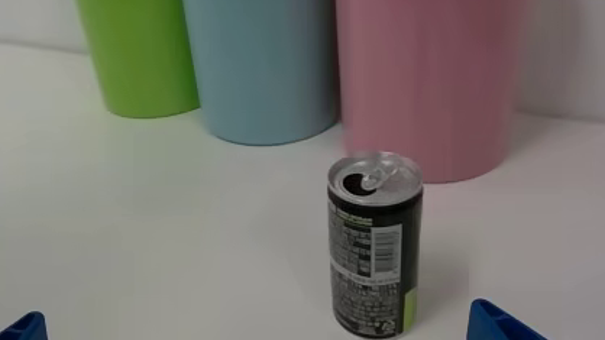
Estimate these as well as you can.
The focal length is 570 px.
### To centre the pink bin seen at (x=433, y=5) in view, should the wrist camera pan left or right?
right

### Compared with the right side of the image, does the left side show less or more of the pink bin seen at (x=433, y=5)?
less

